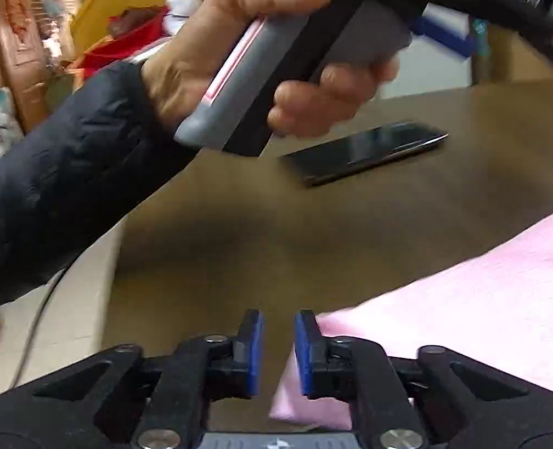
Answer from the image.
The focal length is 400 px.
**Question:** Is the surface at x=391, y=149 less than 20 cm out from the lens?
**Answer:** nope

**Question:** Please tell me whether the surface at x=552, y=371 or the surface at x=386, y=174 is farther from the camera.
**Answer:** the surface at x=386, y=174

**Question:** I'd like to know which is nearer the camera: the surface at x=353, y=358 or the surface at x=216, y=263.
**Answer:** the surface at x=353, y=358

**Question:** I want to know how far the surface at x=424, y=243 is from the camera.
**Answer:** 25.6 cm

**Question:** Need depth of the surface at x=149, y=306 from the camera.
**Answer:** 25.1 cm

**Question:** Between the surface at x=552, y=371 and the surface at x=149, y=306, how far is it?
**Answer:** 23.3 cm

